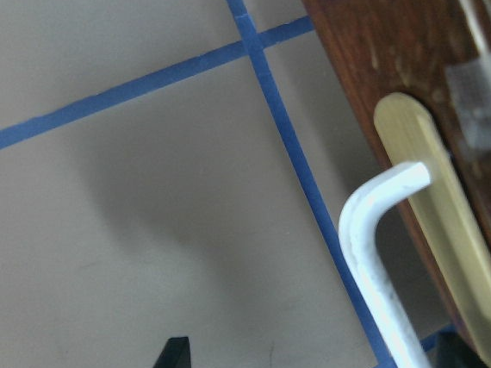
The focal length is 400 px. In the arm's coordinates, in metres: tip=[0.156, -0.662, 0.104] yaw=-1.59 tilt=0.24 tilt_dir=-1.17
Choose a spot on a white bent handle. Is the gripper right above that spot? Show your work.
White bent handle: pixel (389, 188)
Going straight down, the gripper lands at: (262, 284)
Offset right in the image ≈ 0.016 m
Offset up in the image ≈ 0.061 m
Image right, in the arm's axes = (cos(yaw), sin(yaw)) = (cos(-1.59), sin(-1.59)) = (-0.019, -1.000)
Image up, in the arm's axes = (-sin(yaw), cos(yaw)) = (1.000, -0.019)
Move = offset right × image right + offset up × image up = 0.016 × (-0.019, -1.000) + 0.061 × (1.000, -0.019) = (0.061, -0.017) m
Target = tip + move = (0.156, -0.662) + (0.061, -0.017) = (0.217, -0.679) m
Length of the move = √(0.061² + (-0.017)²) = 0.063 m
Lined up (within 0.02 m)? 0.063 ≥ 0.02, so no
